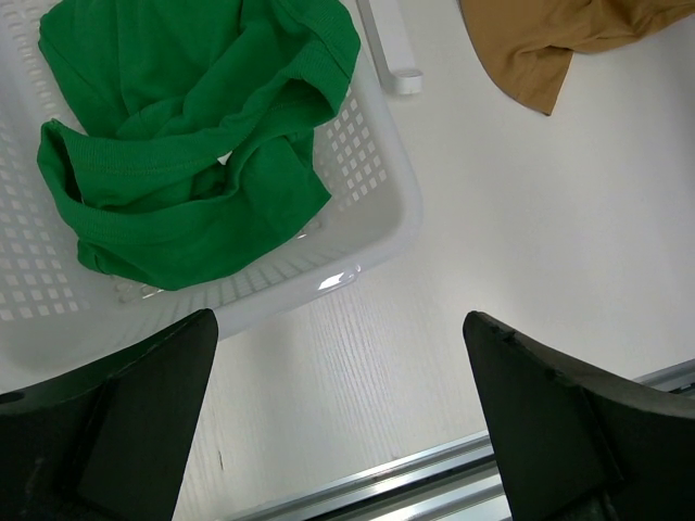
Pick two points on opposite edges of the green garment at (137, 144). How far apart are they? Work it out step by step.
True size ≈ 18.7 cm
Endpoints: (40, 144), (312, 144)
Size in the image = 312 - 40 = 272 px
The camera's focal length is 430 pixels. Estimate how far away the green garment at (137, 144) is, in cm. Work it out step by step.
Depth = focal length · true size / size in the image = 430 · 18.7 / 272 = 29.6 cm
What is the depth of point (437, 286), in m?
0.380
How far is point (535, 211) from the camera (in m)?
0.410
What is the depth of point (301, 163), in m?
0.329
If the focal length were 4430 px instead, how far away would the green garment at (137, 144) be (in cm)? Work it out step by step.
Depth = focal length · true size / size in the image = 4430 · 18.7 / 272 = 304.6 cm
